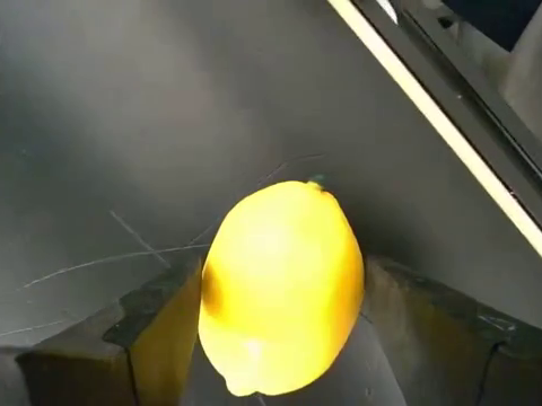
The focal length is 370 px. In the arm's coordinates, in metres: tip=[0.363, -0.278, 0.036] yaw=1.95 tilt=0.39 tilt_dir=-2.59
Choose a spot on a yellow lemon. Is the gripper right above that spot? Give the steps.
Yellow lemon: at (282, 282)
Going straight down, the gripper lands at: (285, 270)
Gap right in the image ≈ -0.001 m
Gap up in the image ≈ -0.003 m
Image right, in the arm's axes = (cos(yaw), sin(yaw)) = (cos(1.95), sin(1.95)) = (-0.370, 0.929)
Image up, in the arm's axes = (-sin(yaw), cos(yaw)) = (-0.929, -0.370)
Move = gap right × image right + gap up × image up = -0.001 × (-0.370, 0.929) + (-0.003) × (-0.929, -0.370) = (0.003, 0.000) m
Goal = tip + move = (0.363, -0.278) + (0.003, 0.000) = (0.366, -0.278) m
Length of the move = √(0.003² + 0.000²) = 0.003 m
Lined up (within 0.02 m)? 0.003 < 0.02, so yes
